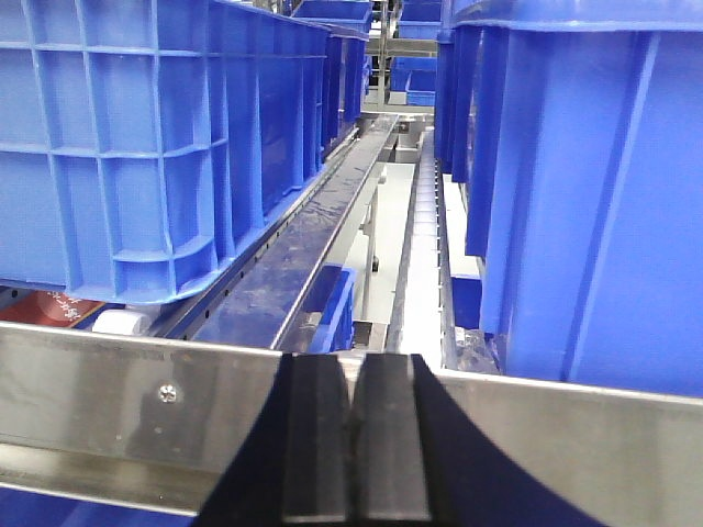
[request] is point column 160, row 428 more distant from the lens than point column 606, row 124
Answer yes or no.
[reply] Yes.
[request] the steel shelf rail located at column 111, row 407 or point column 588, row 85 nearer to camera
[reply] Point column 588, row 85.
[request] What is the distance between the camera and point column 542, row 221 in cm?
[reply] 22.6 cm.
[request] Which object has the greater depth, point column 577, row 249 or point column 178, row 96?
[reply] Point column 178, row 96.
